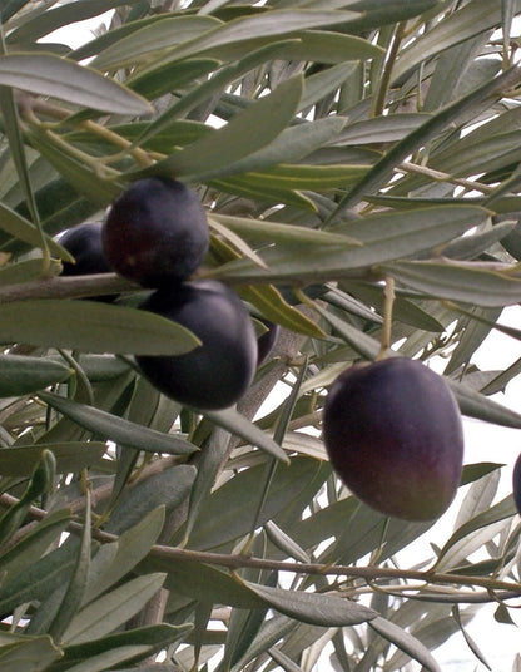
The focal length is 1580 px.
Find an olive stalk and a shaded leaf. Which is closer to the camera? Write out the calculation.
Olive stalk: pixel (387, 319), depth ≈ 25.8 cm
Shaded leaf: pixel (118, 428), depth ≈ 30.6 cm
Depths: 25.8 < 30.6
Answer: olive stalk
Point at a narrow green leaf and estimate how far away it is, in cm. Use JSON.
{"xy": [368, 253], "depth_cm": 23.5}
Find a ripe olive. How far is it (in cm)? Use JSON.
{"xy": [395, 438], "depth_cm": 24.1}
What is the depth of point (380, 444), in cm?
24.0
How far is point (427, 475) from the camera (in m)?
0.240
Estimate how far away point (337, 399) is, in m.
0.250
